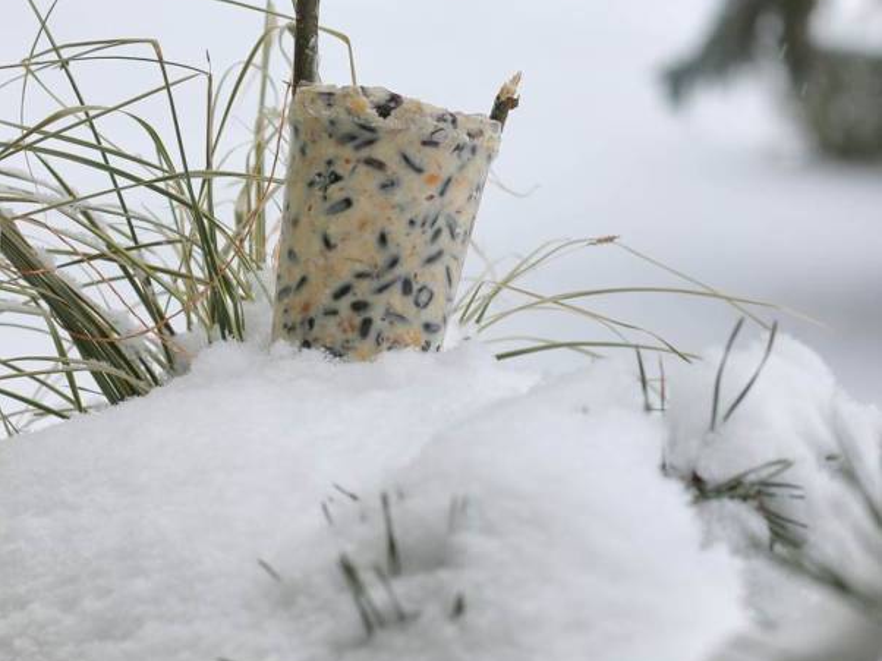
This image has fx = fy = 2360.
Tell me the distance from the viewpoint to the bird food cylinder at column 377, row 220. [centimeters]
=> 84.4 cm
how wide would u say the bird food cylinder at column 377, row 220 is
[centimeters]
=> 6.6 cm
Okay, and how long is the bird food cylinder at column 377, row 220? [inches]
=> 3.7 in
